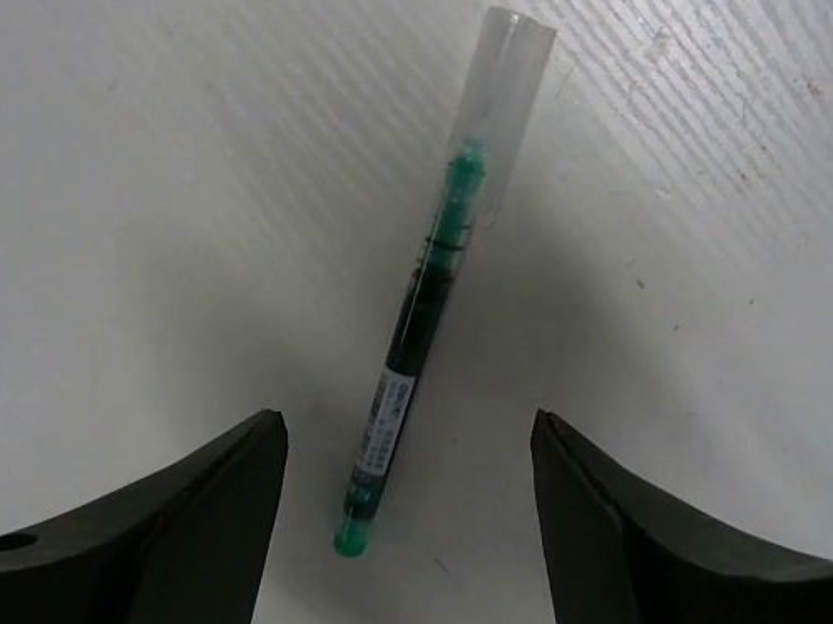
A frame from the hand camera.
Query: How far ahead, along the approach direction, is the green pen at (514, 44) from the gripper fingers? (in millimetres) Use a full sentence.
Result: The fingertips would draw level with the green pen at (514, 44) after a forward move of 57 millimetres.
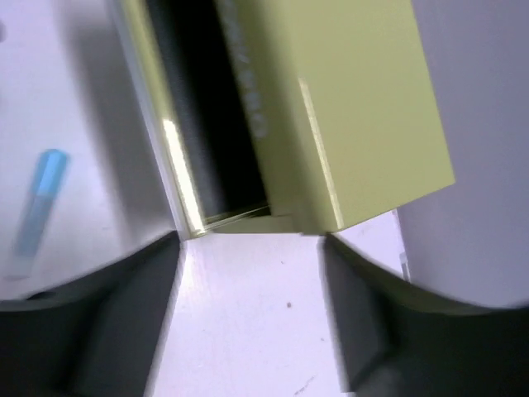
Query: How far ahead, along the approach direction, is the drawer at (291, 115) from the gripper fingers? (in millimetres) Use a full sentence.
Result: The fingertips would draw level with the drawer at (291, 115) after a forward move of 90 millimetres.
